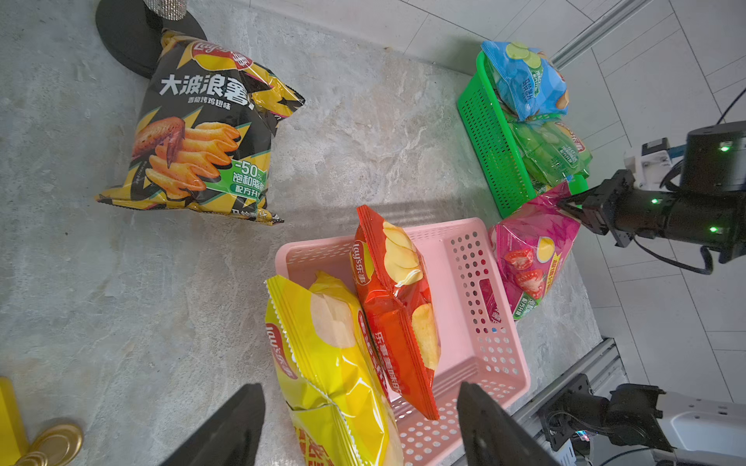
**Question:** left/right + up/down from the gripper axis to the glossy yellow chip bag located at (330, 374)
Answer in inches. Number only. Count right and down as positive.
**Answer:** -0.8, 2.0

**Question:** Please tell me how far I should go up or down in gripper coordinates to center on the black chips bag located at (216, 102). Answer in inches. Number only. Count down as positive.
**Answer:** -3.5

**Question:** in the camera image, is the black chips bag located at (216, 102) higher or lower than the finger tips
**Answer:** higher

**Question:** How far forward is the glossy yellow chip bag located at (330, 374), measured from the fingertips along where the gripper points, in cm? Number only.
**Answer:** 4.6

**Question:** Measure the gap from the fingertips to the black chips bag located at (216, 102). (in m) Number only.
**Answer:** 0.285

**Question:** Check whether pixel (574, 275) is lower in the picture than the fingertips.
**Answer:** no

